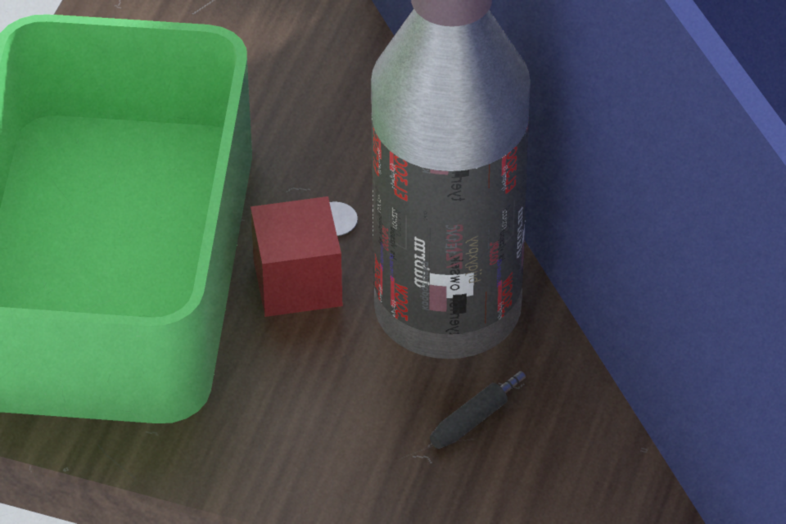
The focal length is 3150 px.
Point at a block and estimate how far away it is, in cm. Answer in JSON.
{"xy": [296, 256], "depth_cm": 126.0}
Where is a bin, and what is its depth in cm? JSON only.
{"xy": [117, 213], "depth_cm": 131.6}
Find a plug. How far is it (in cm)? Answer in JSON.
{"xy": [473, 412], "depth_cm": 123.5}
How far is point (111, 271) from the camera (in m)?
1.294
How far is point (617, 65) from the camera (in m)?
1.146
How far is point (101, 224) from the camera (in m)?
1.312
